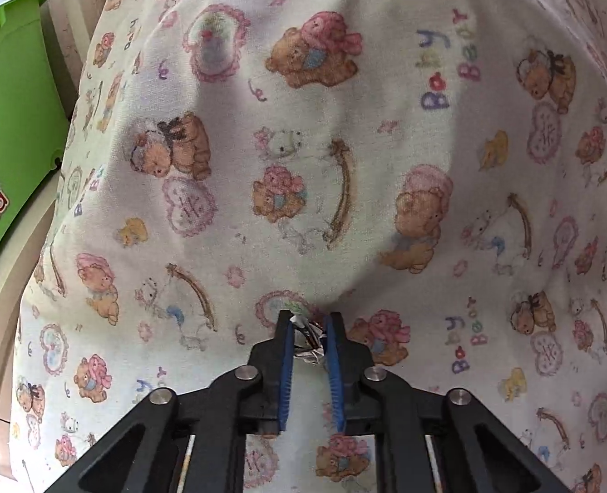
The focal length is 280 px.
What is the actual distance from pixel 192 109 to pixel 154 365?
12.7 centimetres

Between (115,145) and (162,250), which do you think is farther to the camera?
(162,250)

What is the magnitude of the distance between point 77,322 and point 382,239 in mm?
185

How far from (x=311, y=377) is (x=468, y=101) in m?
0.134

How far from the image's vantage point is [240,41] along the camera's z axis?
0.267 ft

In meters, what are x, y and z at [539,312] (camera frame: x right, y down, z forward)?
(0.143, 0.040, 0.121)

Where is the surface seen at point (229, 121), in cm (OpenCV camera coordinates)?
(-2.9, -4.8, 9.7)

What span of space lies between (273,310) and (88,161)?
0.527 feet

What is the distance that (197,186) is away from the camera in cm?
10.9

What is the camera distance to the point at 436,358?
0.390 ft

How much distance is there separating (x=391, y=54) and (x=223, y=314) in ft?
0.438

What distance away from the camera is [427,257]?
11.4 cm

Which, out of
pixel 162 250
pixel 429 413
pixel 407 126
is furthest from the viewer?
pixel 162 250

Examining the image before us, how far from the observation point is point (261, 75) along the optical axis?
87 millimetres

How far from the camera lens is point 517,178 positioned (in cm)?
9.3

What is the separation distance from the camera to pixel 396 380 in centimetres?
7.5

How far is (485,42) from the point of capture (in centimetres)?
6.3

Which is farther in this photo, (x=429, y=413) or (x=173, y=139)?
(x=173, y=139)

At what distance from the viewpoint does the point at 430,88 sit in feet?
0.257

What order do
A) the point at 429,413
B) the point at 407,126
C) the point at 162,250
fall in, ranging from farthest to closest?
the point at 162,250
the point at 407,126
the point at 429,413

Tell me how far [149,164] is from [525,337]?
209mm

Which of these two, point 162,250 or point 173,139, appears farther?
point 162,250

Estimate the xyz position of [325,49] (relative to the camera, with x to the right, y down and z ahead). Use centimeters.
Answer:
(0.7, -6.7, 7.8)
